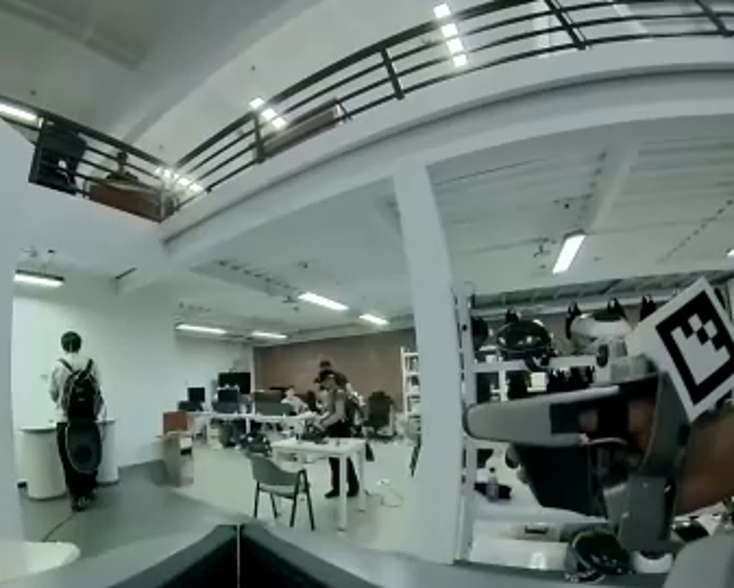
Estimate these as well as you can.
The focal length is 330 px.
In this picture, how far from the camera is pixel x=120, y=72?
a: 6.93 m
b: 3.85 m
b
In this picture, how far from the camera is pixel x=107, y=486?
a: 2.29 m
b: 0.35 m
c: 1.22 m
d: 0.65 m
a
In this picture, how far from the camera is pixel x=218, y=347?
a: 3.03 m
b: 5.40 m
b
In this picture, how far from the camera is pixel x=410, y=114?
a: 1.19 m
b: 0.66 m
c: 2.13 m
c
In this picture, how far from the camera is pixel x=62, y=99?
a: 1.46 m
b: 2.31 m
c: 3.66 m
c
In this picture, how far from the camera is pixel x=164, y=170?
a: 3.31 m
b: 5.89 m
a
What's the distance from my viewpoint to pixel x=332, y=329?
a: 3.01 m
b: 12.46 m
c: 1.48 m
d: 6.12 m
d
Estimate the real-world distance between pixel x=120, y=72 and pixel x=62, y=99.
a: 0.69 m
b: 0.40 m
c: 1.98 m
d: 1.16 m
d
